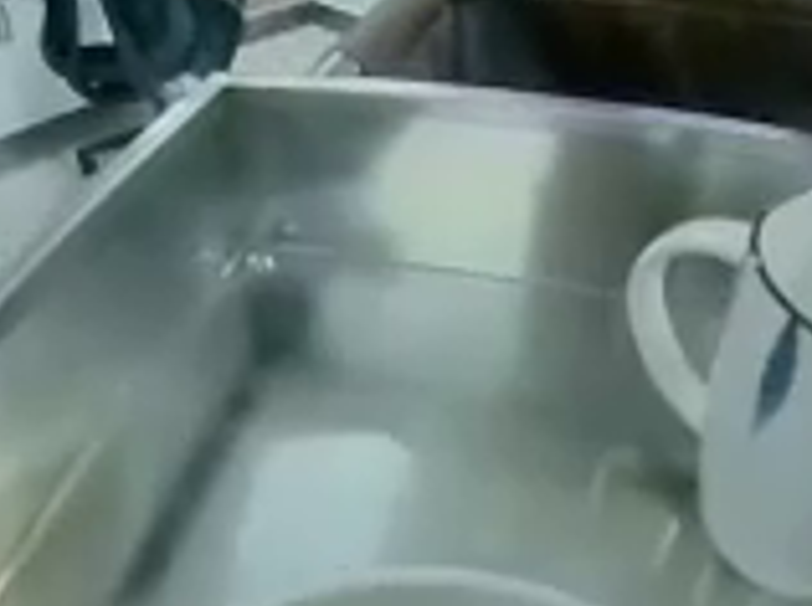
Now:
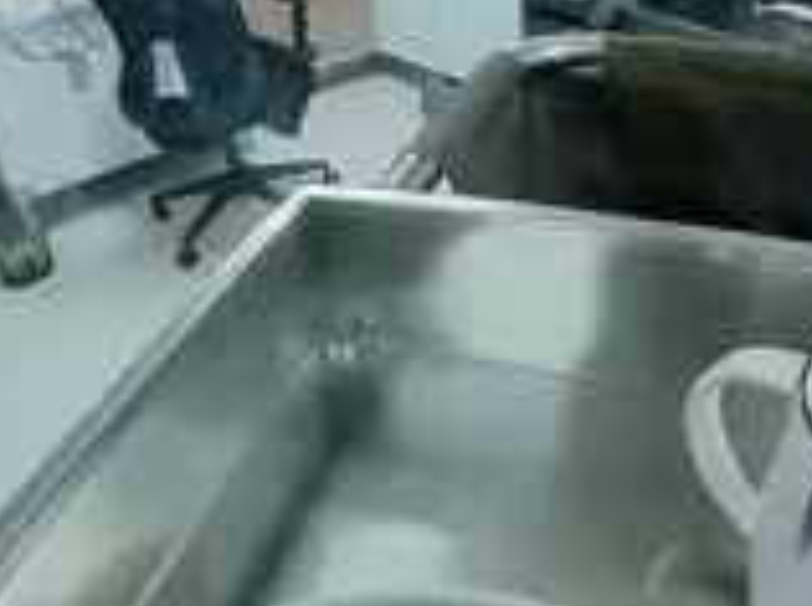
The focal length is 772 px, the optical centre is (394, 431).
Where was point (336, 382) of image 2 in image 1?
[260, 293]
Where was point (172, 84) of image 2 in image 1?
[96, 32]
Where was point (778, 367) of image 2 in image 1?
[726, 235]
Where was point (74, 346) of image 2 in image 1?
hidden
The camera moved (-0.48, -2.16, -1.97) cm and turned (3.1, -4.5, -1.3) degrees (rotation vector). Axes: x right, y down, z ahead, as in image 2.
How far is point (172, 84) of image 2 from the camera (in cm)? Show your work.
In image 1: (96, 32)
Lens distortion: too large to triangulate
Estimated depth ≈ 212.3 cm
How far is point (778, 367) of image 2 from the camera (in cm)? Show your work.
In image 1: (726, 235)
Lens distortion: too large to triangulate
Estimated depth ≈ 20.7 cm
